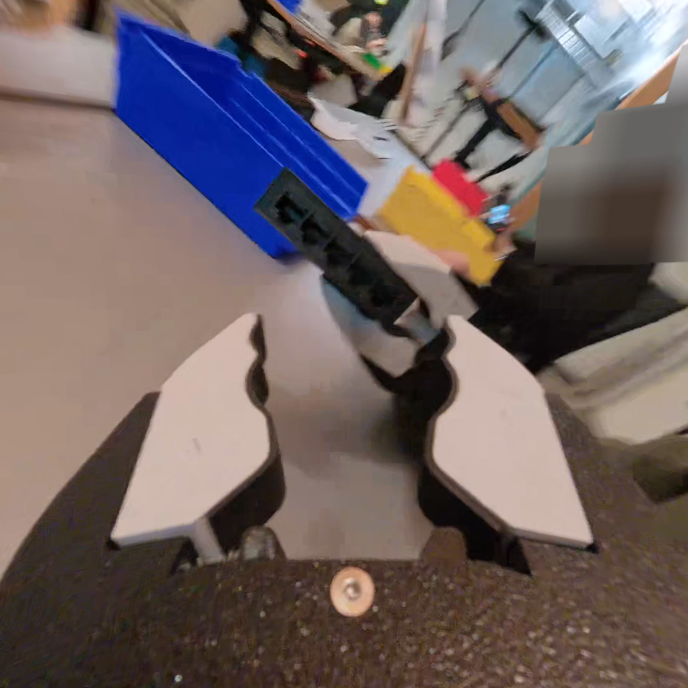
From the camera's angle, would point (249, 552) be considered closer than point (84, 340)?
Yes

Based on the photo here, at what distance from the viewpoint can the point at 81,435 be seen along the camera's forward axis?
0.705ft

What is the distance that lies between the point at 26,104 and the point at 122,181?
11.0 centimetres

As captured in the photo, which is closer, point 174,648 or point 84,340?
point 174,648

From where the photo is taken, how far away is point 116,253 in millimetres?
316

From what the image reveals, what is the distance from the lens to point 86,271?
0.287m

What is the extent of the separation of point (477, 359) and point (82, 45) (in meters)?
0.708

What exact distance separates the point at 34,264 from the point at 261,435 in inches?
11.33

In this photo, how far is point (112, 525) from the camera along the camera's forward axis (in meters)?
0.062

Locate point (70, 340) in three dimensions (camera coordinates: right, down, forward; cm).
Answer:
(-18.2, -0.2, 24.6)

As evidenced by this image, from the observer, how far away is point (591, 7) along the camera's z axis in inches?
161.12

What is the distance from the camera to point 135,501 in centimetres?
6.5

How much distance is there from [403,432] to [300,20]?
12.187ft

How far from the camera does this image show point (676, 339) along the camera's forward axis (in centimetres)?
321.7

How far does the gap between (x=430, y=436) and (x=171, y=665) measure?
0.055 metres

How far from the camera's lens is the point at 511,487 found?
66mm

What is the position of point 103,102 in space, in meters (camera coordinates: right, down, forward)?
(-0.294, -0.295, 0.452)

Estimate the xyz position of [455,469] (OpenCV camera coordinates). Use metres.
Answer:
(0.022, 0.025, 0.070)

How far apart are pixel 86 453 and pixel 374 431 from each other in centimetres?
24.2

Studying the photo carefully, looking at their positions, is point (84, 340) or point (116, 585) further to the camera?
point (84, 340)

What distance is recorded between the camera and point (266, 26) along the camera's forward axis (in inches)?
121.29
